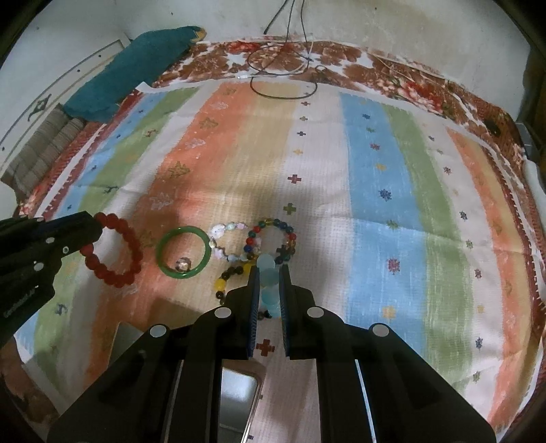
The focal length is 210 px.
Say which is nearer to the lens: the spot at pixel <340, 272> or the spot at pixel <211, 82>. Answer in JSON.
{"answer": "spot at pixel <340, 272>"}

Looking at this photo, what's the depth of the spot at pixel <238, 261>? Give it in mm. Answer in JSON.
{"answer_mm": 243}

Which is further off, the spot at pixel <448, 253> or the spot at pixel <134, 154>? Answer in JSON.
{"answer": "spot at pixel <134, 154>"}

